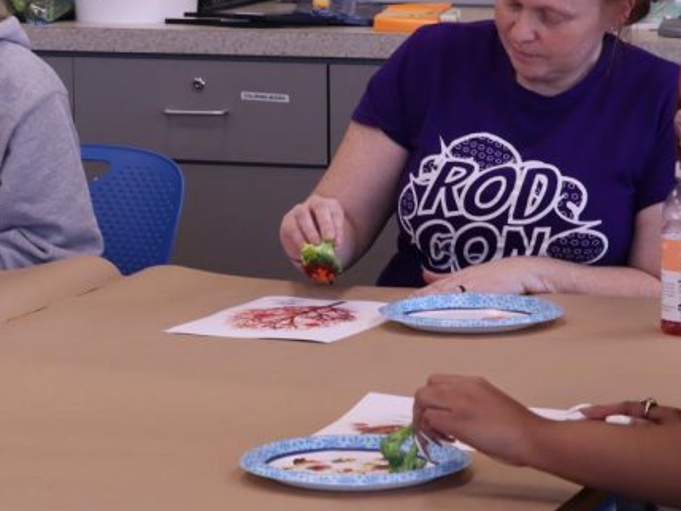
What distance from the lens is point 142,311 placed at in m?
4.37

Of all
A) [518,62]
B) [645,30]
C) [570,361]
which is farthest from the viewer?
[645,30]

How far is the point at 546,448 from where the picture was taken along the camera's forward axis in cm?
303

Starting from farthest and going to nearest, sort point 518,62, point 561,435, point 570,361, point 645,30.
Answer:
point 645,30 > point 518,62 > point 570,361 > point 561,435

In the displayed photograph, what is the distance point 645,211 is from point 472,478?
1.65 m

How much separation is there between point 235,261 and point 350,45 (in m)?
0.57

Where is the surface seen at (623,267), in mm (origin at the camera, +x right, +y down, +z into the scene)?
(376, 16, 4733)

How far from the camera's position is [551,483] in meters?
3.14

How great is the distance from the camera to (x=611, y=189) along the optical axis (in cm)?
473

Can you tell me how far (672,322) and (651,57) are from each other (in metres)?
0.90

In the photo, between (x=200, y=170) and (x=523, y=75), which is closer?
(x=523, y=75)

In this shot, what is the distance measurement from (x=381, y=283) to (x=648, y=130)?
1.62 ft

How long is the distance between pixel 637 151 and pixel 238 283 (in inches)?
22.0

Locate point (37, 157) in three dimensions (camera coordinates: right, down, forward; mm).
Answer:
(-437, -141, 5110)

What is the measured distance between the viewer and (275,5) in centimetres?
761

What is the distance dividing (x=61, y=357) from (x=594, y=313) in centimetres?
71

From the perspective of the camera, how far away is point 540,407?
3.54m

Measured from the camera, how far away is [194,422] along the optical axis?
3.48 m

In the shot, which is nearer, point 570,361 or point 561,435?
point 561,435

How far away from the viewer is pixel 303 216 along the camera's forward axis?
15.5 feet

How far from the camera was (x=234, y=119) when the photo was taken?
6.99 metres

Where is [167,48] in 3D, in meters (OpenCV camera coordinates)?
(-0.34, -0.41, 7.01)

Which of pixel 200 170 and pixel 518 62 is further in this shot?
pixel 200 170
